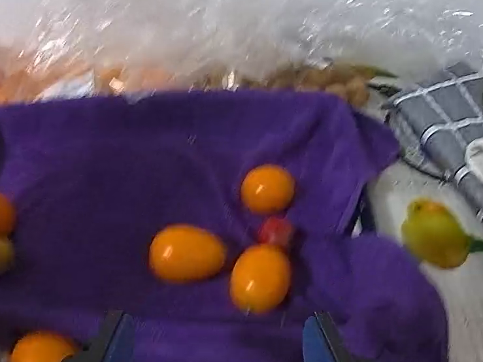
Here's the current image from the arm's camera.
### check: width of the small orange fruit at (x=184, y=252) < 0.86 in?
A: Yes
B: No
B

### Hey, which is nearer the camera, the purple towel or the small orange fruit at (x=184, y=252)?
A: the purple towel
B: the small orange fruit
B

